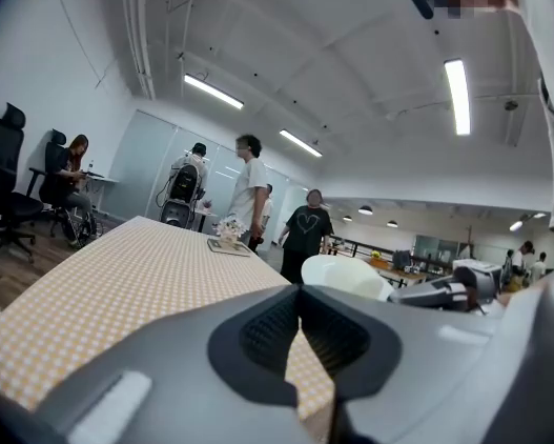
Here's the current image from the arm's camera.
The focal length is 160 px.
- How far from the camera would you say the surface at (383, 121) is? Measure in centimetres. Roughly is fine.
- The surface at (383, 121) sits about 269cm away.
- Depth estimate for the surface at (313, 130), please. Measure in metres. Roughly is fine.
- Roughly 3.67m from the viewpoint.
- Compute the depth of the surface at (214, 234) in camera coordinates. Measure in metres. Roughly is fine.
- Around 3.78m.
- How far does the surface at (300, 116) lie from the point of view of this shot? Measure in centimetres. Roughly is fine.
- Looks like 331cm.
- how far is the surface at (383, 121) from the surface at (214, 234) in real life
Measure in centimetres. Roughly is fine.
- That's roughly 476cm.
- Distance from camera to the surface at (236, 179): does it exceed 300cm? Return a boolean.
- true
